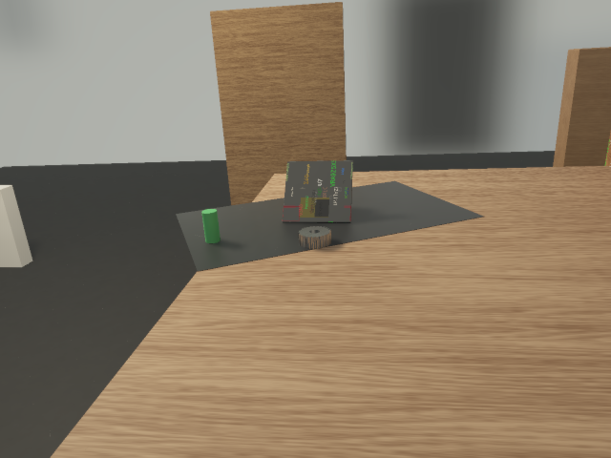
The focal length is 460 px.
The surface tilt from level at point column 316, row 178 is 51°.
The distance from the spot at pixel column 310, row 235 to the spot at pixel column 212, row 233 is 16.7 cm.
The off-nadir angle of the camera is 70°.
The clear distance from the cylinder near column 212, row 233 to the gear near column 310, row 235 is 13.7 cm.
